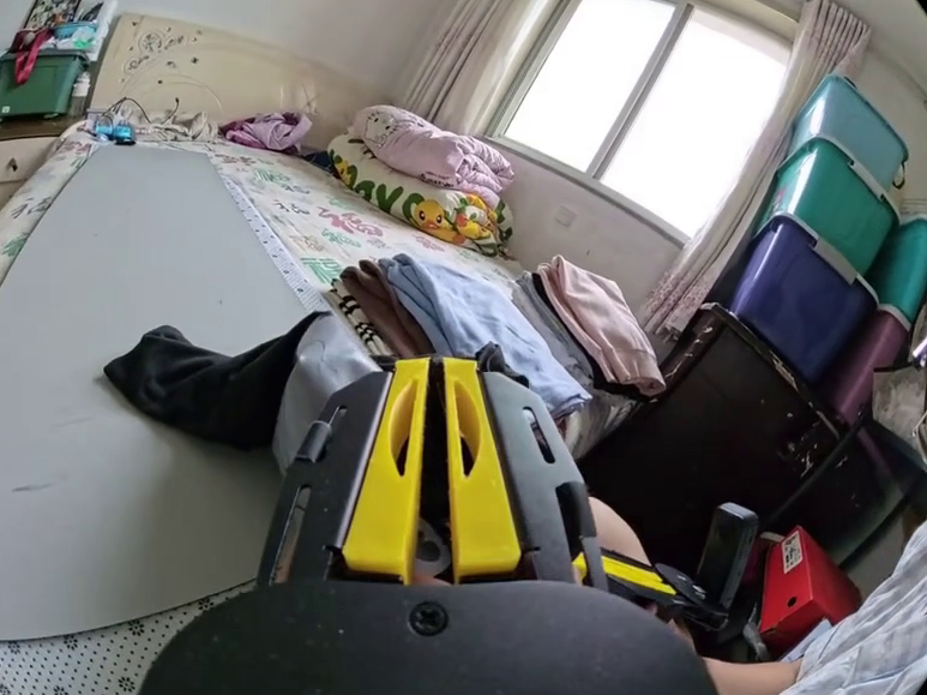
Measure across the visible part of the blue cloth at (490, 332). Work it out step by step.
Actual size ~ 43.7 cm
Edges: (385, 275), (573, 378)
Size in pixels = sqrt((573 - 385)**2 + (378 - 275)**2) = 214 px
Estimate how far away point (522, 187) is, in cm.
187.8
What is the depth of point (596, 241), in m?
1.682
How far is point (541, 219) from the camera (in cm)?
185.8
